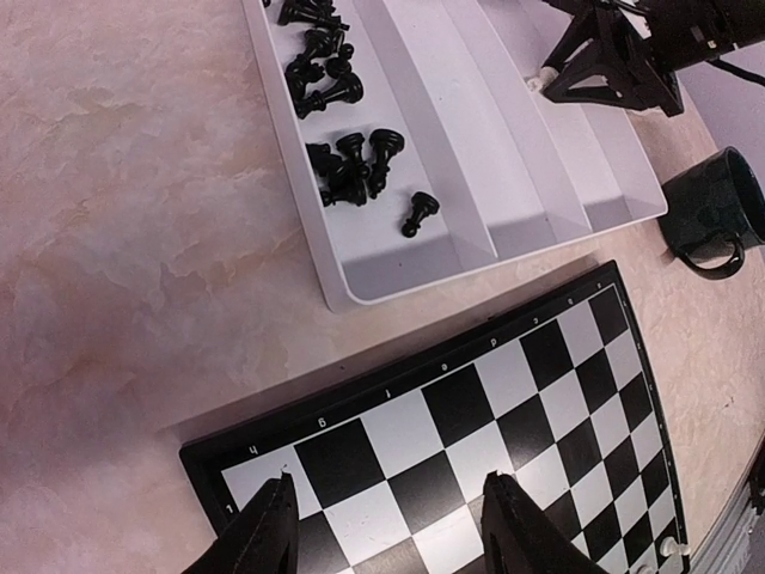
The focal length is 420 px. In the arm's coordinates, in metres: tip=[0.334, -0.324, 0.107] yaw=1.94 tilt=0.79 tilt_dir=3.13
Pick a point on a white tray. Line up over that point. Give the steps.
White tray: pixel (530, 173)
Spot straight below the gripper: (319, 456)
Error right in the image ≈ 0.139 m
Error up in the image ≈ 0.166 m
Image right, in the arm's axes = (cos(yaw), sin(yaw)) = (cos(1.94), sin(1.94)) = (-0.361, 0.933)
Image up, in the arm's axes = (-sin(yaw), cos(yaw)) = (-0.933, -0.361)
Move = error right · image right + error up · image up = 0.139 · (-0.361, 0.933) + 0.166 · (-0.933, -0.361) = (-0.205, 0.070) m
Target = tip + move = (0.334, -0.324) + (-0.205, 0.070) = (0.129, -0.254) m
Distance to move = √((-0.205)² + 0.070²) = 0.217 m
Lined up before the move (within 0.02 m)? 0.217 ≥ 0.02, so no
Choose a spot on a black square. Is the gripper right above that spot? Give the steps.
Black square: pixel (338, 459)
Spot straight below the gripper: (319, 456)
Error right in the image ≈ 0.008 m
Error up in the image ≈ -0.002 m
Image right, in the arm's axes = (cos(yaw), sin(yaw)) = (cos(1.94), sin(1.94)) = (-0.361, 0.933)
Image up, in the arm's axes = (-sin(yaw), cos(yaw)) = (-0.933, -0.361)
Move = error right · image right + error up · image up = 0.008 · (-0.361, 0.933) + (-0.002) · (-0.933, -0.361) = (-0.001, 0.008) m
Target = tip + move = (0.334, -0.324) + (-0.001, 0.008) = (0.333, -0.316) m
Distance to move = √((-0.001)² + 0.008²) = 0.008 m
Lined up (within 0.02 m)? 0.008 < 0.02, so yes
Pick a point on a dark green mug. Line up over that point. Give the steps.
Dark green mug: pixel (715, 218)
Spot straight below the gripper: (319, 456)
Error right in the image ≈ 0.296 m
Error up in the image ≈ 0.142 m
Image right, in the arm's axes = (cos(yaw), sin(yaw)) = (cos(1.94), sin(1.94)) = (-0.361, 0.933)
Image up, in the arm's axes = (-sin(yaw), cos(yaw)) = (-0.933, -0.361)
Move = error right · image right + error up · image up = 0.296 · (-0.361, 0.933) + 0.142 · (-0.933, -0.361) = (-0.239, 0.225) m
Target = tip + move = (0.334, -0.324) + (-0.239, 0.225) = (0.095, -0.099) m
Distance to move = √((-0.239)² + 0.225²) = 0.328 m
Lined up before the move (within 0.02 m)? 0.328 ≥ 0.02, so no
